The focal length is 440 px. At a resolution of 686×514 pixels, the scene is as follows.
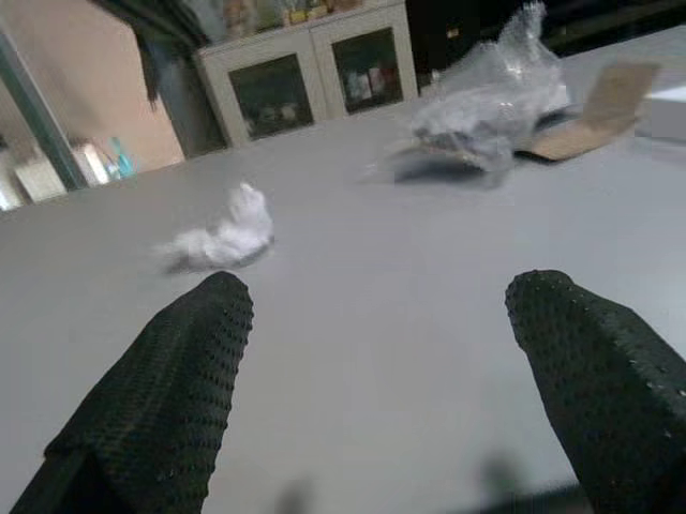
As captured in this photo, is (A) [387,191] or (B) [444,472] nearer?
(B) [444,472]

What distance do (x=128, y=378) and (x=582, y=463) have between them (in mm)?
76

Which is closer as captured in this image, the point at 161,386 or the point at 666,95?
the point at 161,386

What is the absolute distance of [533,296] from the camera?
9.3 centimetres

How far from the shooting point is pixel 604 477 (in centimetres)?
6.9

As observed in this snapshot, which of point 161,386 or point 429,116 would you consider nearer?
point 161,386

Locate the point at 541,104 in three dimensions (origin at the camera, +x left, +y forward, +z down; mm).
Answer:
(-159, 357, -125)

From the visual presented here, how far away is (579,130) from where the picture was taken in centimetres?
38.6

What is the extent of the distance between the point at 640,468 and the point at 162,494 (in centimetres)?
6.8

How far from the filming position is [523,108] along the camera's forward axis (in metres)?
0.35

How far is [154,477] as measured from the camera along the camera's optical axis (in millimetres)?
60

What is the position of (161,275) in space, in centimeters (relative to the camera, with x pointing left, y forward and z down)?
(13.8, 32.3, 1.4)

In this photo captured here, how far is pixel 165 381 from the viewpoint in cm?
6.3

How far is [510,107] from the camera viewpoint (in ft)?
1.13

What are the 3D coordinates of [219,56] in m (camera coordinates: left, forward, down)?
(0.322, 1.085, -0.501)

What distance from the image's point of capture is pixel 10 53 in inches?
42.86

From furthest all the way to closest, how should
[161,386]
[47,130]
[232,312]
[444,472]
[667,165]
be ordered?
[47,130] > [667,165] > [444,472] > [232,312] > [161,386]

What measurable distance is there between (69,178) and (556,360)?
1448mm

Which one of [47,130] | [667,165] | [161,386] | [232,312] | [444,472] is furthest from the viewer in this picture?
[47,130]

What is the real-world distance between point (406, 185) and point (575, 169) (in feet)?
0.42

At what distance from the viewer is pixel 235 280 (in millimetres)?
99
